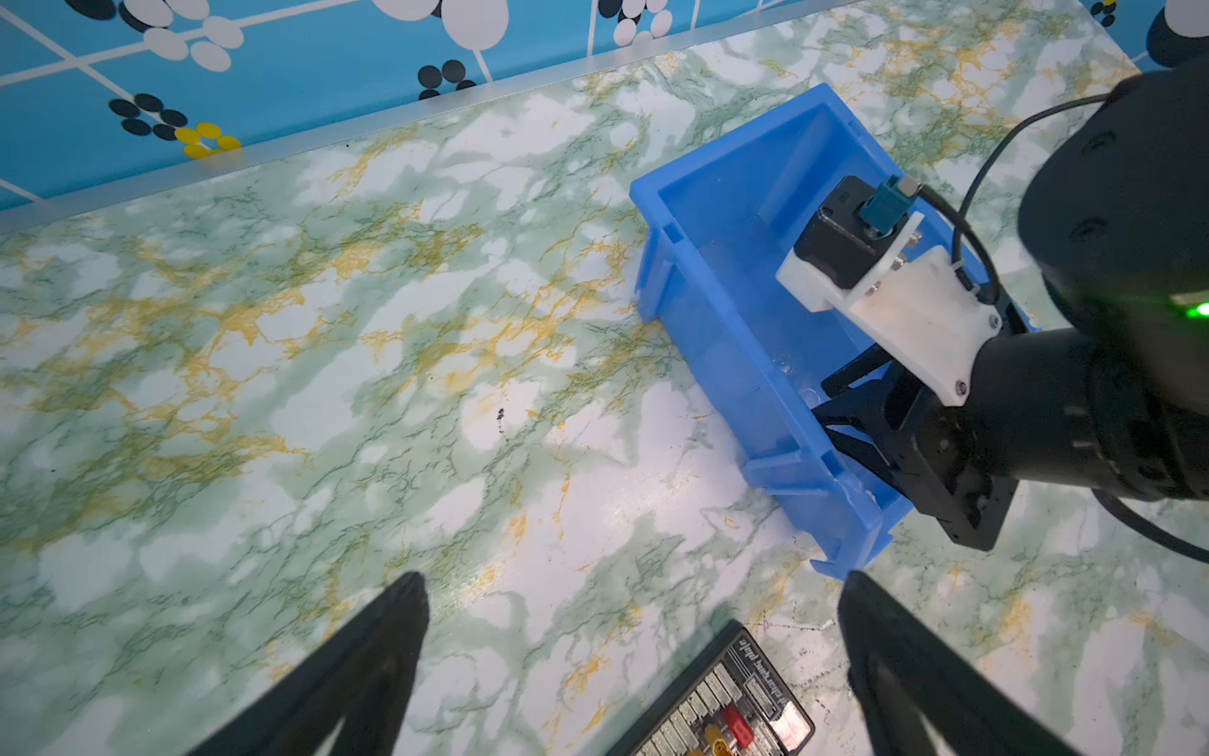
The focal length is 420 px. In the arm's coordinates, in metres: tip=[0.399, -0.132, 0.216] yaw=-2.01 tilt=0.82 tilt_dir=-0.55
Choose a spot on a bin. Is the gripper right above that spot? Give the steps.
Bin: pixel (713, 315)
Where the gripper would land: (582, 550)
Offset right in the picture ≈ 0.063 m
Offset up in the picture ≈ 0.111 m
Picture right, in the arm's axes = (cos(yaw), sin(yaw)) = (cos(-2.01), sin(-2.01)) = (-0.425, -0.905)
Picture up, in the arm's axes = (-sin(yaw), cos(yaw)) = (0.905, -0.425)
Move = offset right × picture right + offset up × picture up = 0.063 × (-0.425, -0.905) + 0.111 × (0.905, -0.425) = (0.074, -0.104) m
Target = tip + move = (0.399, -0.132) + (0.074, -0.104) = (0.473, -0.236) m
Distance to move = √(0.074² + (-0.104)²) = 0.128 m
Lined up (within 0.02 m)? 0.128 ≥ 0.02, so no
